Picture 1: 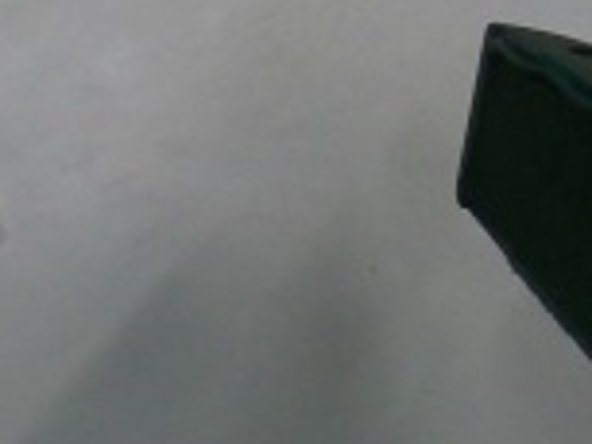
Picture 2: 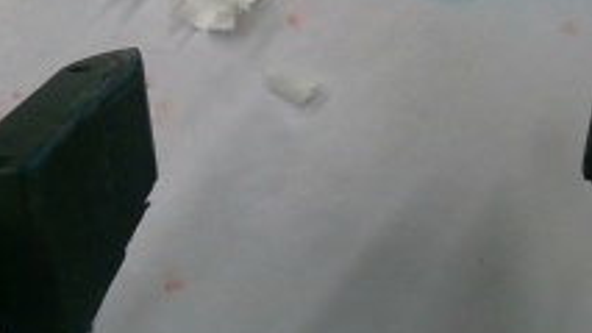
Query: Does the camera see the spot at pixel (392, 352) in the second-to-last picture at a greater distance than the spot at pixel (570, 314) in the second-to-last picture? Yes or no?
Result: yes
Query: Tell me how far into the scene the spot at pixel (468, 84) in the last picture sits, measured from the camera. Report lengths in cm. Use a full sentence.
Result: The depth at the spot at pixel (468, 84) in the last picture is 13.9cm.
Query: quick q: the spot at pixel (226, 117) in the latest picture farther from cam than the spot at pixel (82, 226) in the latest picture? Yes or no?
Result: yes
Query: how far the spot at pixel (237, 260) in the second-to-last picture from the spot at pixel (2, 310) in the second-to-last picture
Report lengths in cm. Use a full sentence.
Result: The distance of the spot at pixel (237, 260) in the second-to-last picture from the spot at pixel (2, 310) in the second-to-last picture is about 3.8cm.
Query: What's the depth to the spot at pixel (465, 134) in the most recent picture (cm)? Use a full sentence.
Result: The spot at pixel (465, 134) in the most recent picture has a depth from the camera of 13.4cm.
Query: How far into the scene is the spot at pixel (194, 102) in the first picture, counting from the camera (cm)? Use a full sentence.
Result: Along the camera's viewing axis, the spot at pixel (194, 102) in the first picture is 14.1cm out.
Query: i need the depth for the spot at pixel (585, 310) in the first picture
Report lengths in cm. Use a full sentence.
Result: Looking through the camera, the spot at pixel (585, 310) in the first picture is about 9.3cm away.
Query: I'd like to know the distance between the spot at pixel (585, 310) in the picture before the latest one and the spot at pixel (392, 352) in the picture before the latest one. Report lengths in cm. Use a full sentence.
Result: Measured point to point, the spot at pixel (585, 310) in the picture before the latest one and the spot at pixel (392, 352) in the picture before the latest one are 3.7cm apart.
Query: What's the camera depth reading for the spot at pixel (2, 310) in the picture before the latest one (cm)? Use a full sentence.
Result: Along the camera's viewing axis, the spot at pixel (2, 310) in the picture before the latest one is 12.8cm out.
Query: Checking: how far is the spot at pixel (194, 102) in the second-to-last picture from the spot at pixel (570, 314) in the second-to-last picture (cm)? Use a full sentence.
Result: The distance of the spot at pixel (194, 102) in the second-to-last picture from the spot at pixel (570, 314) in the second-to-last picture is about 7.0cm.
